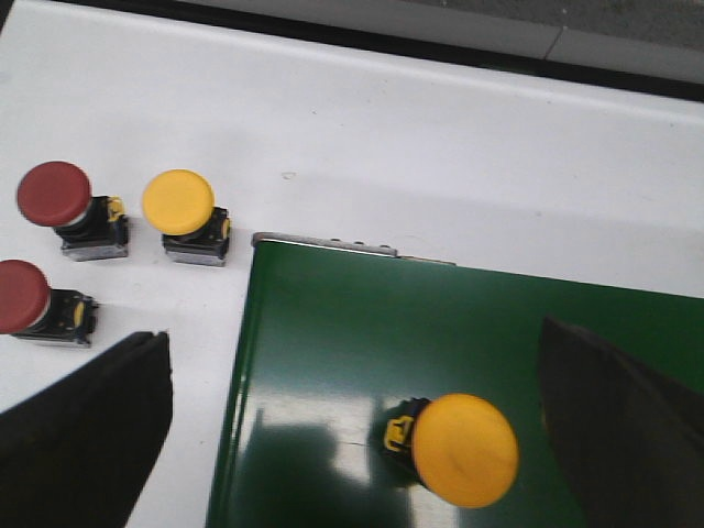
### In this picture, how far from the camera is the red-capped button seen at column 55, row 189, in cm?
29.0 cm

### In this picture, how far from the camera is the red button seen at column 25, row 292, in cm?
27.5 cm

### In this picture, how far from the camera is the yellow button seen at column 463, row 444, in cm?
18.7 cm

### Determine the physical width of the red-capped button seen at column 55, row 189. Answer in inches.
1.5 in

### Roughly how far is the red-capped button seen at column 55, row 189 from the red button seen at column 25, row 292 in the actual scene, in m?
0.055 m

